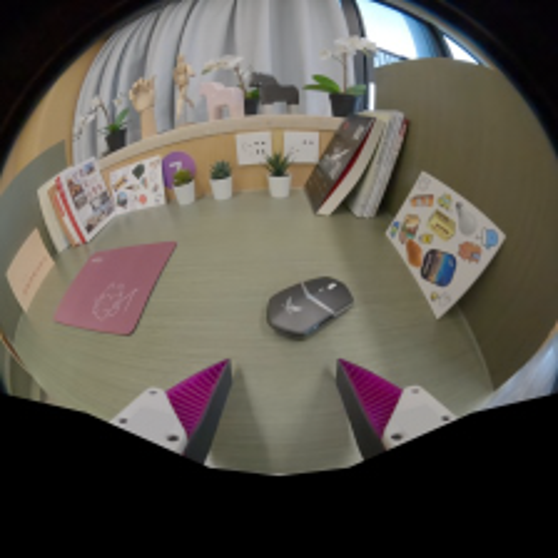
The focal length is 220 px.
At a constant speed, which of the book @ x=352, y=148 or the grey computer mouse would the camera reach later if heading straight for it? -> the book
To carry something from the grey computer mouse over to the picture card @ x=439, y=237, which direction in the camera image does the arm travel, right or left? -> right
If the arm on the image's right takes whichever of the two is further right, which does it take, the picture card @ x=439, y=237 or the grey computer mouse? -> the picture card
